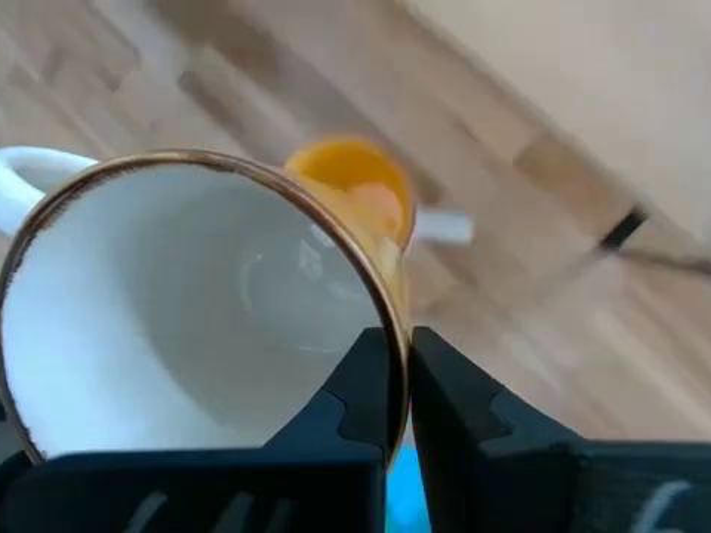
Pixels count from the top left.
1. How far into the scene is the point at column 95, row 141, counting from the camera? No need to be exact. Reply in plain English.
Its depth is about 42 centimeters.
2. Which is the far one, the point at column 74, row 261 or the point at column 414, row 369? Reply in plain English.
The point at column 74, row 261 is further away.
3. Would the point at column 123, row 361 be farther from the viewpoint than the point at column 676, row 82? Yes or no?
no
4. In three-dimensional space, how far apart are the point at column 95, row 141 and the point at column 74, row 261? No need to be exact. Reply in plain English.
I get 36 centimeters.
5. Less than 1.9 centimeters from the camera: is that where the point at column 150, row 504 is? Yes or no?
no
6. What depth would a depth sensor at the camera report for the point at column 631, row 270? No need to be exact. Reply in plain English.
The camera is 34 centimeters from the point at column 631, row 270.
